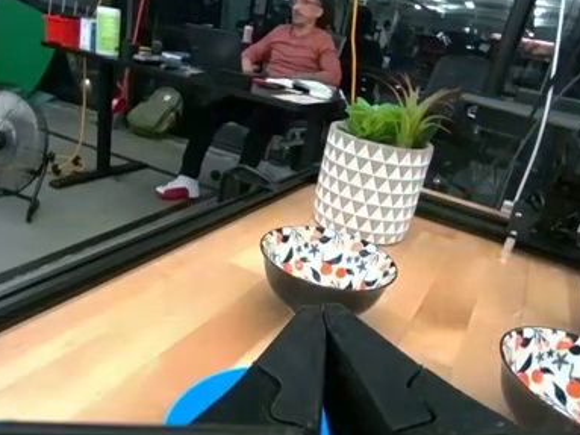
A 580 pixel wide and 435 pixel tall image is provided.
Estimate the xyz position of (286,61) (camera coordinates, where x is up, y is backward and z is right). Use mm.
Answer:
(775, -2483, -19)

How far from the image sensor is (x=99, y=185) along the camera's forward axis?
266.5cm

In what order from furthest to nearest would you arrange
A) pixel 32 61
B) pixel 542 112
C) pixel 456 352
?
pixel 32 61
pixel 542 112
pixel 456 352

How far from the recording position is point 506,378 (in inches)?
13.16

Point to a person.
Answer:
(296, 40)

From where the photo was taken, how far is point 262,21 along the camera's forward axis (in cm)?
332.9

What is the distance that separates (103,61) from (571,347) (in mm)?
2278

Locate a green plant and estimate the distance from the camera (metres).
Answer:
(377, 125), 0.600 metres

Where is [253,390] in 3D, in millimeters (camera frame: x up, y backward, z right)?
(-24, -66, -5)

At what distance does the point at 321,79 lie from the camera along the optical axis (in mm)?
2522

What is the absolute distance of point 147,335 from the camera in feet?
1.229

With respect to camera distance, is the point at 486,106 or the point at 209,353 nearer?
the point at 209,353

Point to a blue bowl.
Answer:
(197, 399)

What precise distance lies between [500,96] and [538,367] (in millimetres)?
1026

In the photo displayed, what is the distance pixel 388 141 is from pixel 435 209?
8.73 inches

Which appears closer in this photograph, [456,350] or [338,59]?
[456,350]

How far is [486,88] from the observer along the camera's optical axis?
1262 millimetres

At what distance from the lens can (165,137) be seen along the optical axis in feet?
11.766

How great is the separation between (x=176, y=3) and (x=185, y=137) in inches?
35.29

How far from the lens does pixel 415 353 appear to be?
1.389 ft
